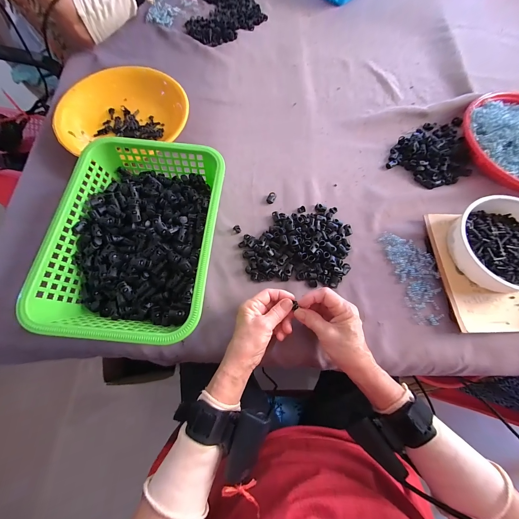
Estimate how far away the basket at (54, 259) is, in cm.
35.2
